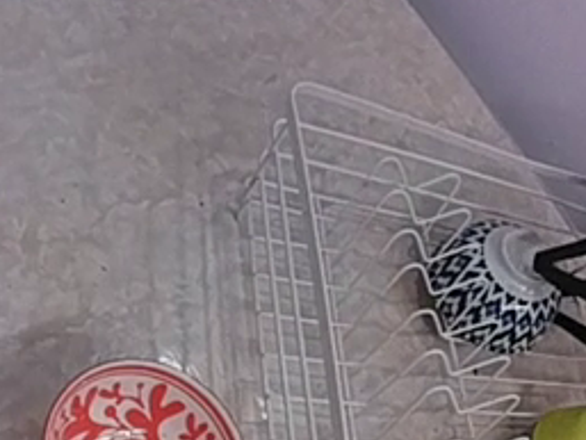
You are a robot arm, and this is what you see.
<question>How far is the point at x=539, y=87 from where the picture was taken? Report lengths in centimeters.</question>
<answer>90.9 cm</answer>
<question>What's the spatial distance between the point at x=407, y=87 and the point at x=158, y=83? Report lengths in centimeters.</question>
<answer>29.1 cm</answer>
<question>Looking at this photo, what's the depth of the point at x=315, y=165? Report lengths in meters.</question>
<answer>0.668 m</answer>
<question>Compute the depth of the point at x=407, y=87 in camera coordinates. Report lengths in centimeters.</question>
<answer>80.9 cm</answer>
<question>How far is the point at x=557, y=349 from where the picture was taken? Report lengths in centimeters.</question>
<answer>72.1 cm</answer>
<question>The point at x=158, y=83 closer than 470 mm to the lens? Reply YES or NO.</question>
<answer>NO</answer>
